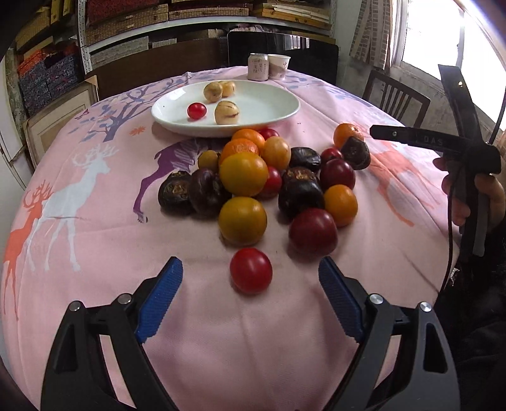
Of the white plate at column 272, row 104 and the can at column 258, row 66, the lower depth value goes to the white plate.
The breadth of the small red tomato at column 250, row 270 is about 1 inch.
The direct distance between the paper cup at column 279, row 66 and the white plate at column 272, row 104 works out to 11 inches.
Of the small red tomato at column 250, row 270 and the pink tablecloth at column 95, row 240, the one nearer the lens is the small red tomato.
